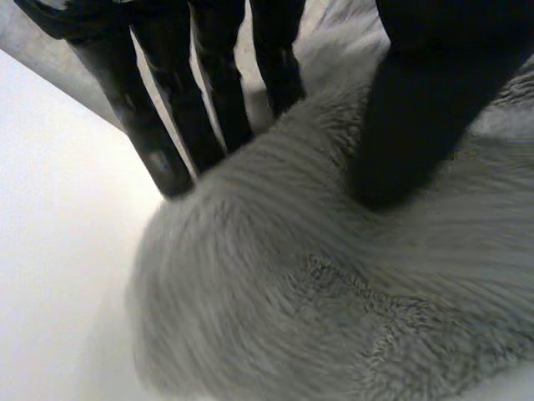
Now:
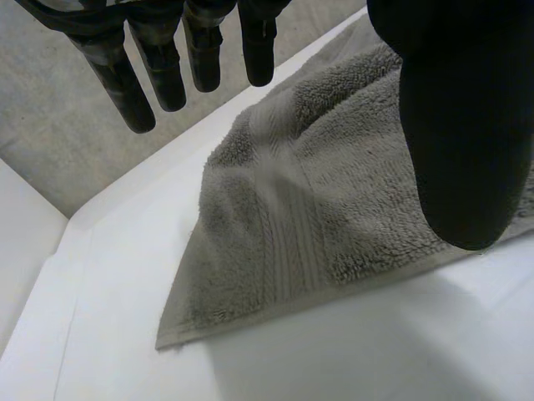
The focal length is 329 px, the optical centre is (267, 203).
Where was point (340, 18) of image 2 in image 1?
out of view
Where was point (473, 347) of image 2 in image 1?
out of view
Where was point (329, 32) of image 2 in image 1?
out of view
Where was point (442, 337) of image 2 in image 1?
out of view
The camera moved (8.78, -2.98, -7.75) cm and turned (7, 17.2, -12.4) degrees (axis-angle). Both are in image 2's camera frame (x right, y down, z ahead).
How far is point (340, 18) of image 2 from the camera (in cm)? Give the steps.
In image 1: out of view, so can't triangulate
Depth ≈ 61.6 cm
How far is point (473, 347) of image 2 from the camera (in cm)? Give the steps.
In image 1: out of view, so can't triangulate
Depth ≈ 10.3 cm
